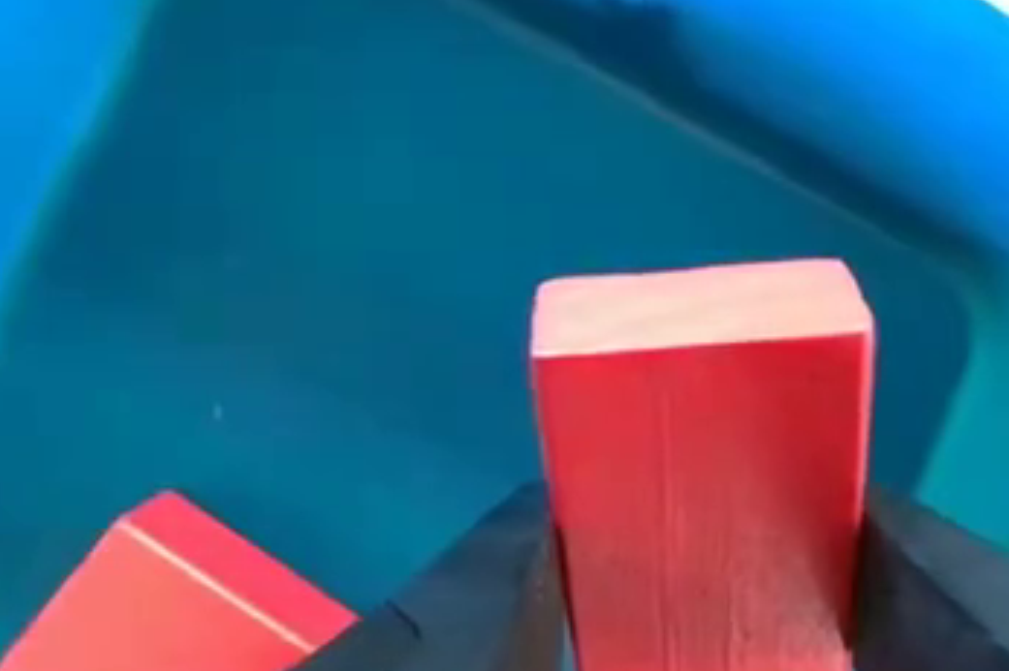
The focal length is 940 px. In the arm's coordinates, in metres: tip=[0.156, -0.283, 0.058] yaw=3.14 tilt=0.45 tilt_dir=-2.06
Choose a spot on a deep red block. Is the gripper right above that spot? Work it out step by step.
Deep red block: at (705, 515)
Spot straight below the gripper: (705, 517)
Error right in the image ≈ -0.006 m
Error up in the image ≈ 0.002 m
Image right, in the arm's axes = (cos(yaw), sin(yaw)) = (cos(3.14), sin(3.14)) = (-1.000, 0.002)
Image up, in the arm's axes = (-sin(yaw), cos(yaw)) = (-0.002, -1.000)
Move = error right × image right + error up × image up = -0.006 × (-1.000, 0.002) + 0.002 × (-0.002, -1.000) = (0.006, -0.002) m
Goal = tip + move = (0.156, -0.283) + (0.006, -0.002) = (0.162, -0.285) m
Distance to move = √(0.006² + (-0.002)²) = 0.006 m
Lined up (within 0.02 m)? 0.006 < 0.02, so yes
